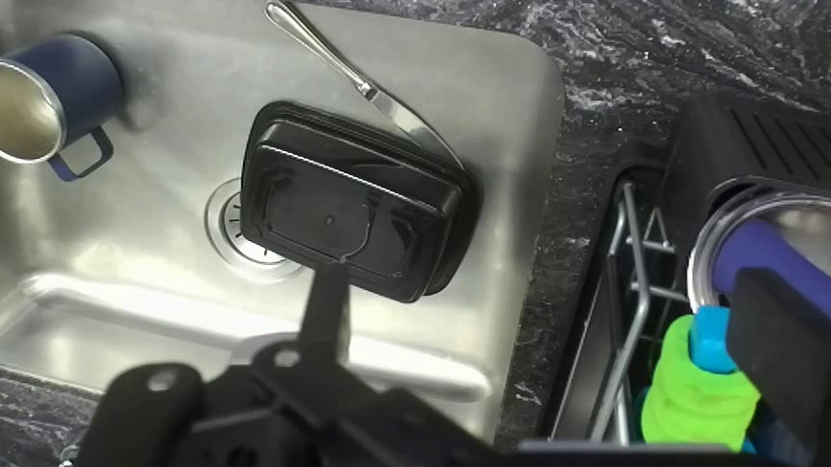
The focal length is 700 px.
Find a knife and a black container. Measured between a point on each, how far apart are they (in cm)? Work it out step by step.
Knife: pixel (328, 54), depth ~ 60.3 cm
Black container: pixel (338, 212), depth ~ 64.2 cm
Gap in the image plane ~ 13.7 cm
Depth gap = 64.2 - 60.3 = 3.9 cm
Straight-line distance = sqrt(gap in the image plane**2 + depth gap**2) = sqrt(13.7**2 + 3.9**2) = 14.2 cm
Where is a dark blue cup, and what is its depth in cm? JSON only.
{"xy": [80, 81], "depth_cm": 61.3}
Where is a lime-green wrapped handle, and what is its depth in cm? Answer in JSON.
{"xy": [696, 398], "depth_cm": 24.0}
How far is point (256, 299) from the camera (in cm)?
75.2
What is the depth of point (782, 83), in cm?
39.7
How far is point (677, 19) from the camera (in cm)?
39.7
